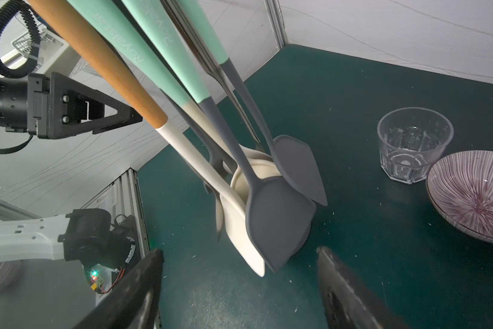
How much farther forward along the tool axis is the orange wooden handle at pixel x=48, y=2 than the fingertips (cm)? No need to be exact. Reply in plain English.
The fingertips would come level with the orange wooden handle at pixel x=48, y=2 after a forward move of 7 centimeters.
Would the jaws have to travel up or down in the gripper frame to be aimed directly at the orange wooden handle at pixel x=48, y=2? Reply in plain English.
In the gripper frame, pointing straight at the orange wooden handle at pixel x=48, y=2 requires the gripper to move up.
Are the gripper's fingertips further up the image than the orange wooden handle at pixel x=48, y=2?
No.
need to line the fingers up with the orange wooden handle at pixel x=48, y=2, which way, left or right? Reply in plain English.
For alignment with the orange wooden handle at pixel x=48, y=2, the direction of travel is left.
